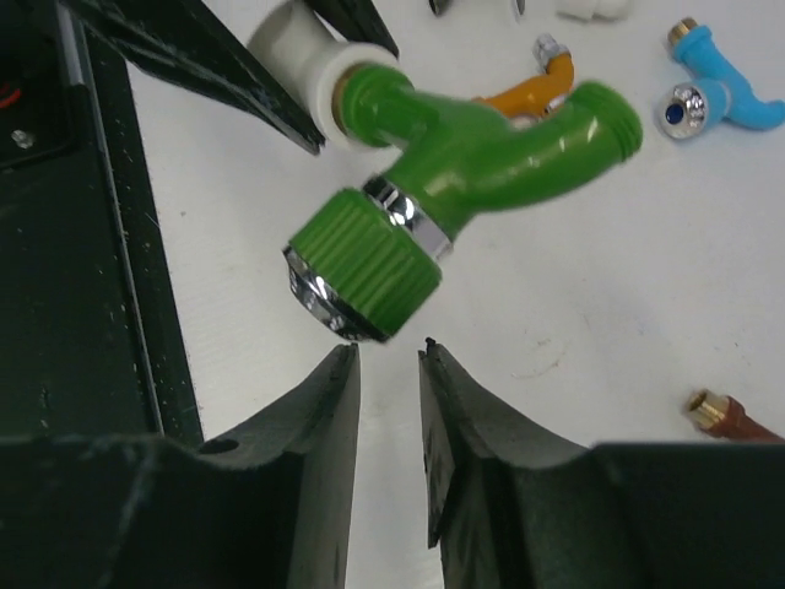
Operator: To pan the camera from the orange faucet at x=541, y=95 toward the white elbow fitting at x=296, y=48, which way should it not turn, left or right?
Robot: Right.
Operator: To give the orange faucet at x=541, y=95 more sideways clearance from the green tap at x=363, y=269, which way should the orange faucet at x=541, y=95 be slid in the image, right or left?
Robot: Right.
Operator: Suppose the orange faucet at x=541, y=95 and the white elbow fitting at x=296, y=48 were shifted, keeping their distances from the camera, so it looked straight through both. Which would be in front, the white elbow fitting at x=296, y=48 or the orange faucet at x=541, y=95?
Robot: The white elbow fitting.
